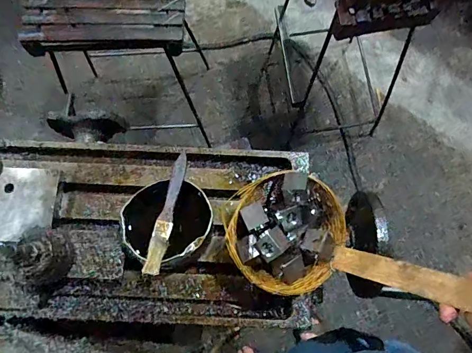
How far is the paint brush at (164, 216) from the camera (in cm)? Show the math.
Edge pixels: (184, 151), (150, 275)
True size across the line of sight ≈ 15.6 cm
Size in the image = √((184 - 150)² + (275 - 151)²) = 129 px
Focal length ≈ 380 px
Depth = focal length × true size / size in the image = 380 × 15.6 / 129 = 46.0 cm
